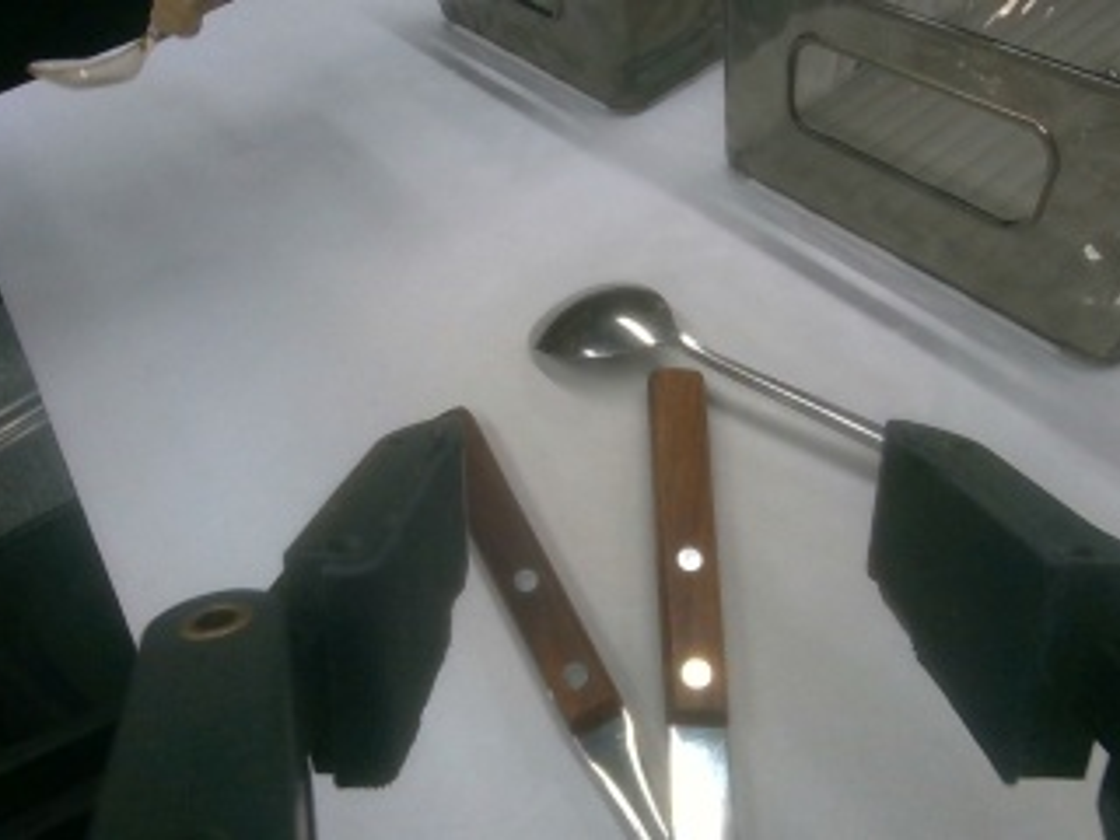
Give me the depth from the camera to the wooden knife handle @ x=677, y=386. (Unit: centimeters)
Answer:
About 21.2 centimeters.
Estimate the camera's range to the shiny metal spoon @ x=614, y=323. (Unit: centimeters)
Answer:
About 23.3 centimeters.
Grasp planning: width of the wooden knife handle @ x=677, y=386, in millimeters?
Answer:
About 13 millimeters.
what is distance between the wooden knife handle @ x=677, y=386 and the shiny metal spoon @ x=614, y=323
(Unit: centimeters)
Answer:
About 3.3 centimeters.
